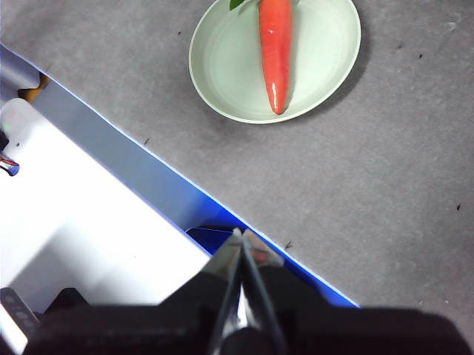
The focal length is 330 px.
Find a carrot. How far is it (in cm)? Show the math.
Position in the image: (274, 11)
Endpoints: (262, 57), (289, 57)
Size in pixels = 289 - 262 = 27 px
True size ≈ 3.1 cm
Distance = focal length × true size / size in pixels = 330 × 3.1 / 27 = 37.9 cm
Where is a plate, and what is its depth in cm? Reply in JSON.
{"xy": [224, 49], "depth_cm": 42.5}
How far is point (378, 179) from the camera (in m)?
0.335
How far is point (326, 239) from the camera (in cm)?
33.3
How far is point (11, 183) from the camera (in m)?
0.466
